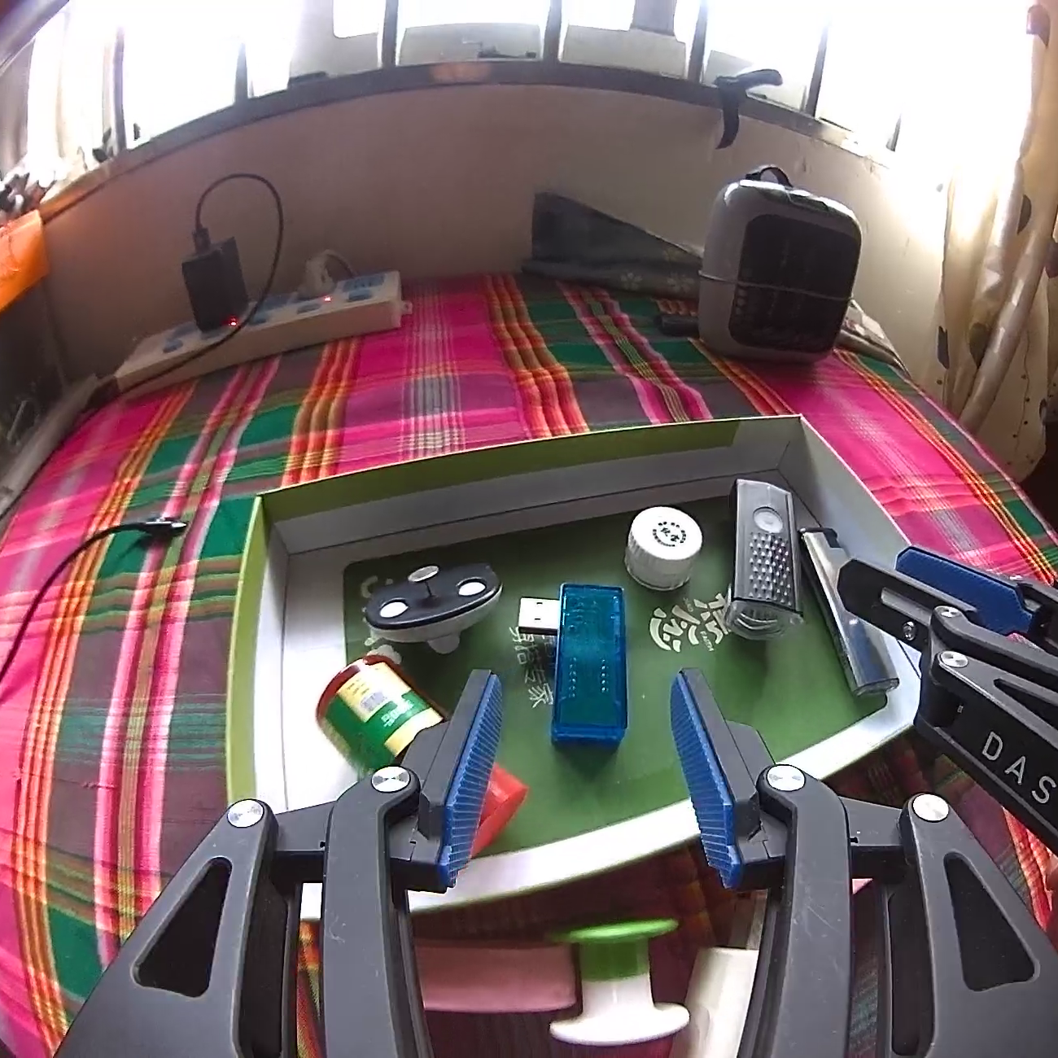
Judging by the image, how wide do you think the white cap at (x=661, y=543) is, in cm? 2.6 centimetres
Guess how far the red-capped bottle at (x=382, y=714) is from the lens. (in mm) 114 millimetres
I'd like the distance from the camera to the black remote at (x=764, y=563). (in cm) 17.2 centimetres
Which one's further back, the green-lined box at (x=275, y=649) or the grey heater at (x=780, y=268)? the grey heater
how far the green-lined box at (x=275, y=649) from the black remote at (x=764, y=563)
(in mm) 176 millimetres
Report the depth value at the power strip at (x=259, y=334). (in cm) 28.9 centimetres
